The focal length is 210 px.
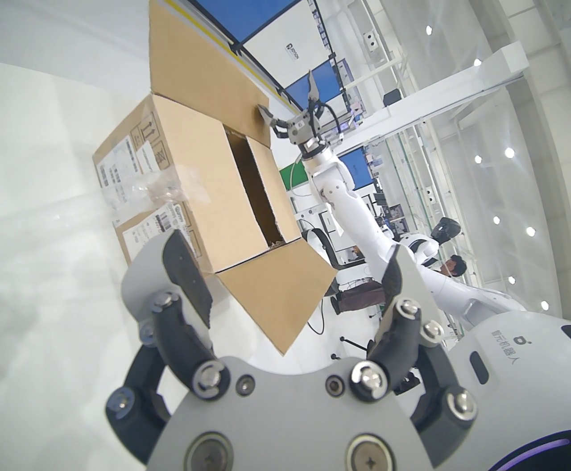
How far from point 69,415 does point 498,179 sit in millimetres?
6584

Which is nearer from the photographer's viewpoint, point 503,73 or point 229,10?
point 229,10

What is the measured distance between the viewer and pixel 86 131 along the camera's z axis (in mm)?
311

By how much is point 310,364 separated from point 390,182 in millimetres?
5307

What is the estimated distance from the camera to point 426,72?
4.54 metres

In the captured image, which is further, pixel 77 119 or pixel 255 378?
pixel 77 119

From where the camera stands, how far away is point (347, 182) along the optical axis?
512 mm

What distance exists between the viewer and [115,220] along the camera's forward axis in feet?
1.02

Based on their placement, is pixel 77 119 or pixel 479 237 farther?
pixel 479 237

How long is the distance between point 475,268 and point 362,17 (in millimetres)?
6522

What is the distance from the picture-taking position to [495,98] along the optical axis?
3.79m

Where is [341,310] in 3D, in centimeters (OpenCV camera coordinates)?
(68.9, 102.3, 289.6)

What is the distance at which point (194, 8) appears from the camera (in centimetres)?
190.3

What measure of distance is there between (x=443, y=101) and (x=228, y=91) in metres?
5.30

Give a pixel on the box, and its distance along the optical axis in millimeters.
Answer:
[187, 179], 256 millimeters

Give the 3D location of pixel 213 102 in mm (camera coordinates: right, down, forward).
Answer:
(-124, -210, 329)

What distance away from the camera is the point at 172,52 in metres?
0.25

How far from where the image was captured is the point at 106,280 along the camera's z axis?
285 mm
